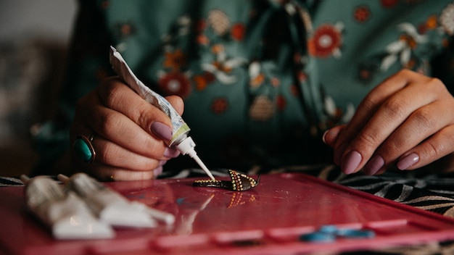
Tell me the distance between the turquoise ring @ 84,148 and the glue tube @ 162,106.
0.072 m
What's the turquoise ring's width?
0.014 m
What's the overall length of the turquoise ring?
0.022 m
From end to end, how long is the glue tube @ 162,106?
0.125 m
how long the beaded butterfly decoration in real life
0.049 m
the depth at the glue tube @ 162,106?
0.540 m
